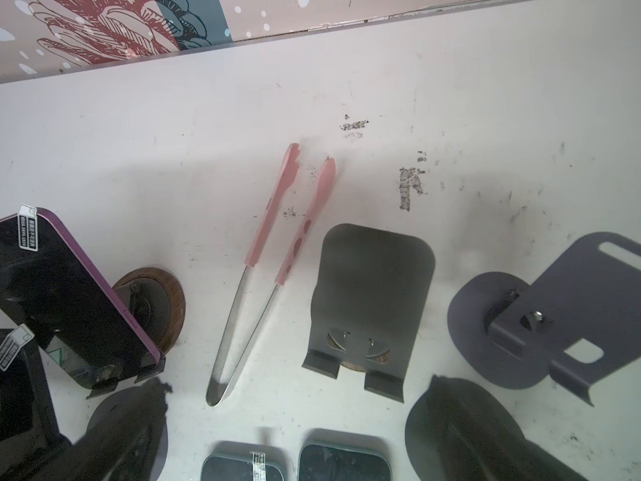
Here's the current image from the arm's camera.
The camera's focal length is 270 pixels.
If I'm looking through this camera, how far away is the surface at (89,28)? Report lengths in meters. around 0.369 meters
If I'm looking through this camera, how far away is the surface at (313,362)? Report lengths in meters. around 0.191 meters
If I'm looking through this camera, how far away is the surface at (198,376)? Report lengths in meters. around 0.246 meters
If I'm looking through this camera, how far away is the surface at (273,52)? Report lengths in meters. around 0.354 meters
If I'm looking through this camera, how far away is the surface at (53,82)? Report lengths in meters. around 0.382 meters
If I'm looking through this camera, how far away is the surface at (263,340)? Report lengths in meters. around 0.251 meters
